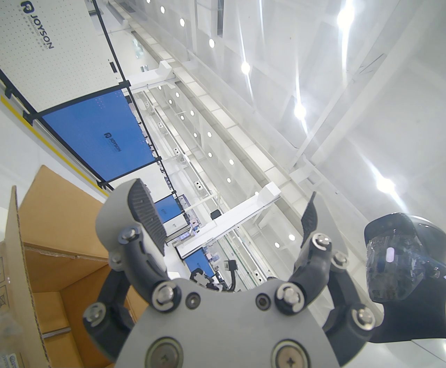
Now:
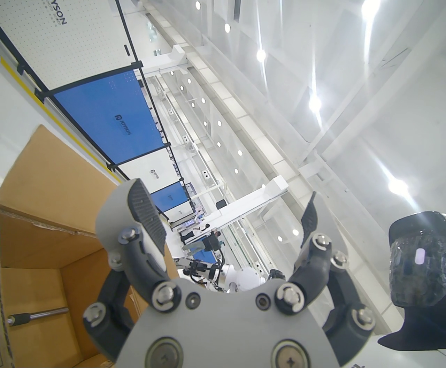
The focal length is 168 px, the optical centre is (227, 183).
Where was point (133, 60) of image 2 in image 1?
[120, 78]
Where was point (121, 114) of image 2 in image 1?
[111, 132]
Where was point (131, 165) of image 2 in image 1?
[123, 181]
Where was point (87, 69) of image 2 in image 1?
[76, 90]
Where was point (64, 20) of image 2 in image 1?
[51, 44]
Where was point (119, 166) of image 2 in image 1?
[110, 183]
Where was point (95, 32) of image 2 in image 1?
[83, 55]
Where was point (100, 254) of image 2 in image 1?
[98, 275]
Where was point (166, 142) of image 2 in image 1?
[156, 156]
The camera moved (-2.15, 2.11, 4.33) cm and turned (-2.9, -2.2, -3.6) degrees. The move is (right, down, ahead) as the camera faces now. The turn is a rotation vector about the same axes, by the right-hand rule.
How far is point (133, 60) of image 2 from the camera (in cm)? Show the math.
In image 1: (120, 78)
Lens distortion: too large to triangulate
Depth ≈ 175.7 cm
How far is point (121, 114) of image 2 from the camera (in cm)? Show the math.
In image 1: (111, 132)
Lens distortion: small
Corrected for the turn = (111, 132) rotated by (2.9, 2.2, 3.6) degrees = (122, 117)
Shift in y = 117 − 114 = 3 px, too small to triangulate
Depth ≈ 218.1 cm
